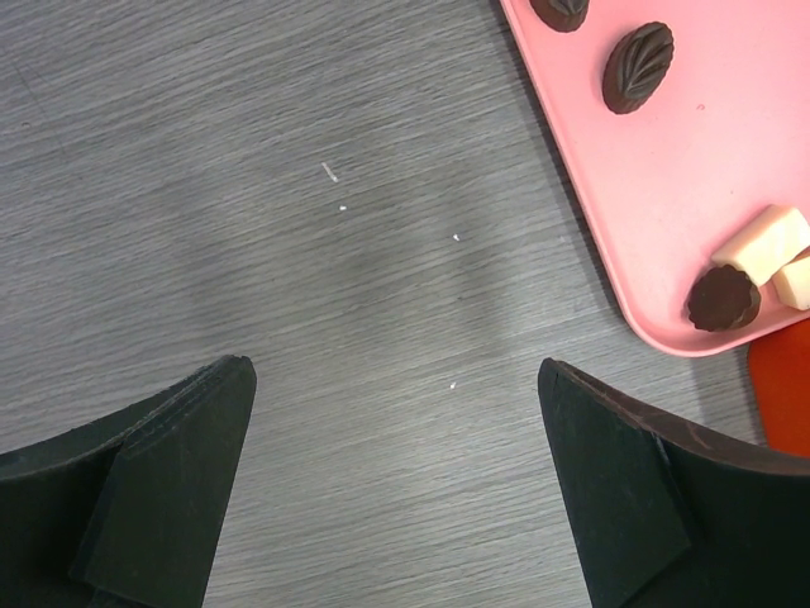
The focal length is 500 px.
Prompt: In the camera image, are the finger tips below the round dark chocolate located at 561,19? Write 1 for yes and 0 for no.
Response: 1

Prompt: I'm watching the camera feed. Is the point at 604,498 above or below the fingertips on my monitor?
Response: below

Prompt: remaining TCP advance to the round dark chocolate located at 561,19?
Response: around 146 millimetres

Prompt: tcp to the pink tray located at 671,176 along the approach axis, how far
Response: around 106 millimetres

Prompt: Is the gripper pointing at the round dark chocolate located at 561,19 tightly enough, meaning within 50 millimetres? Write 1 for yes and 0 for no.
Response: 0

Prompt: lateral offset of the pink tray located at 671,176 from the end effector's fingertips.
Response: 125 millimetres to the right

